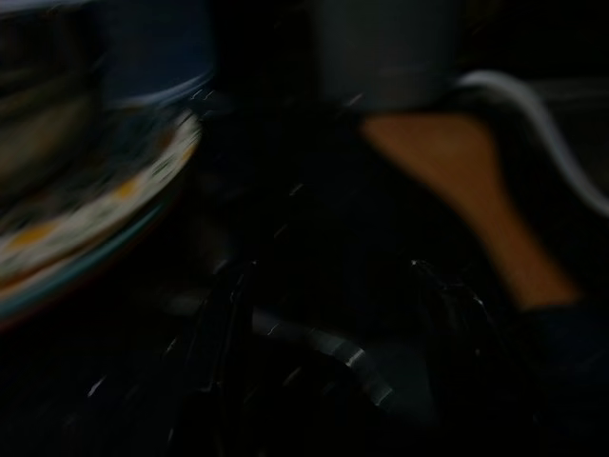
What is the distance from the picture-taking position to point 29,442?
11.7 cm

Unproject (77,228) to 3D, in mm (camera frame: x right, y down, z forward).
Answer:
(-94, 0, 156)

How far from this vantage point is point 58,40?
0.534ft

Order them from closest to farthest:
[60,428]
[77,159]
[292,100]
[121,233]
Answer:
1. [60,428]
2. [121,233]
3. [77,159]
4. [292,100]

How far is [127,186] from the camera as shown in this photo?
0.18m

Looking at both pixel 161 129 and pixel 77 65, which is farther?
pixel 161 129

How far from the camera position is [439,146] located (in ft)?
0.74

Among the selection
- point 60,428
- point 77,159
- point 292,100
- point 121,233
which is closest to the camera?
point 60,428

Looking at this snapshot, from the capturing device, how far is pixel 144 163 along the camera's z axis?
7.85 inches

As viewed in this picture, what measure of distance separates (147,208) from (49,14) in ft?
0.29

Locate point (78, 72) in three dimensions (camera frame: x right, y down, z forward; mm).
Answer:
(-107, -75, 179)

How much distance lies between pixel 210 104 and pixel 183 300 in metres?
0.22

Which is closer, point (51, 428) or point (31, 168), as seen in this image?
point (51, 428)

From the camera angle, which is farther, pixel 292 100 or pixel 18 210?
pixel 292 100

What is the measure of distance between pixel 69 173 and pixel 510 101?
0.32 meters

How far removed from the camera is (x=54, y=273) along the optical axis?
0.474 ft

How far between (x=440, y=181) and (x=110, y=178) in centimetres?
16.9

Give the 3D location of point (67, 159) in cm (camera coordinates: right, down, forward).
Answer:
(-12.2, -3.6, 19.4)

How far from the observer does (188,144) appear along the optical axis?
0.20 metres

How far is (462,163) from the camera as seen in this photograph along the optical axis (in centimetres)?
20.9

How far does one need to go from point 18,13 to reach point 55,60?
0.067ft

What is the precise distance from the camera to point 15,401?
0.13 m

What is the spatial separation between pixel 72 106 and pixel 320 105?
0.18m
